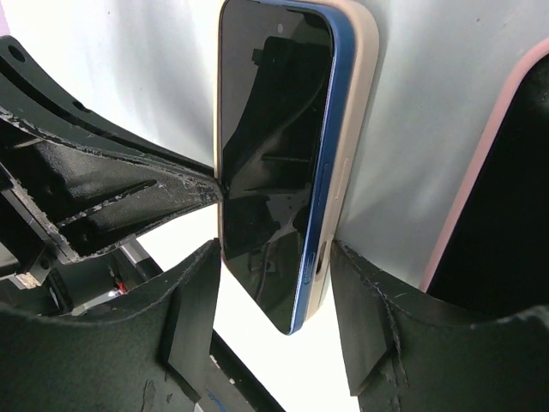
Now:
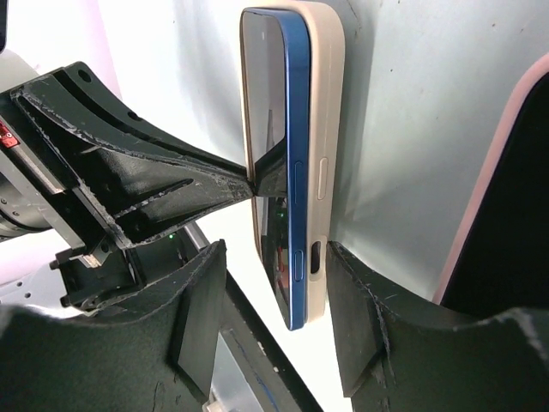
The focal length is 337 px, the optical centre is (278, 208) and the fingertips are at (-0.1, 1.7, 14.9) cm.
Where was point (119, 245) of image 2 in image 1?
[62, 260]
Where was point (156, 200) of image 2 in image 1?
[111, 205]
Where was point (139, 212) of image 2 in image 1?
[87, 219]
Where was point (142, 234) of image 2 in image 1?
[92, 245]
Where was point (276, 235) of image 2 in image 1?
[250, 240]
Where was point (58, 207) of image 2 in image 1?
out of view
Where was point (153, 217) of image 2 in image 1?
[104, 225]
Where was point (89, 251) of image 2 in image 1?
[24, 269]
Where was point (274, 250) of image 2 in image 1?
[246, 254]
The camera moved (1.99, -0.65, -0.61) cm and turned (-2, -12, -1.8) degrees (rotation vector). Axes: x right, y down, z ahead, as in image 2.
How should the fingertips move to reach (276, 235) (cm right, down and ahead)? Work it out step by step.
Same point in image 1: (250, 240)
Lens distortion: small
With the camera's turn undone = (250, 240) rotated by (2, 12, 1.8) degrees = (320, 228)
Parallax in x = 320 - 276 = 44 px
Pixels from centre = 320 - 278 = 42 px
Depth = (focal length · move right - pixels from centre · move ahead) / parallax = (337 · 1.99 - 42 · (-0.61)) / 44 = (670.63 - (-25.62)) / 44 = 696.25 / 44 = 15.8 cm
Right of the camera = (x - centre x) · depth / focal length = (276 - 278) · 15.8 / 337 = -0.1 cm
Down from the camera = (y - centre y) · depth / focal length = (235 - 208) · 15.8 / 337 = 1.3 cm
From the fingertips = (right, down, depth) - fingertips = (-0.1, 1.3, 15.8) - (-0.1, 1.7, 14.9) = (0.0, -0.4, 0.9) cm
Between the fingers? maybe
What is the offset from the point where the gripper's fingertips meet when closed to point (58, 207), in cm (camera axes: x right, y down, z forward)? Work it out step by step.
Same point in image 1: out of view, so can't triangulate
Estimated depth ≈ 17.6 cm
Right of the camera = (x - centre x) · depth / focal length = (58 - 278) · 17.6 / 337 = -11.5 cm
Down from the camera = (y - centre y) · depth / focal length = (207 - 208) · 17.6 / 337 = -0.1 cm
From the fingertips = (right, down, depth) - fingertips = (-11.5, -0.1, 17.6) - (-0.1, 1.7, 14.9) = (-11.4, -1.8, 2.7) cm
Between the fingers? no
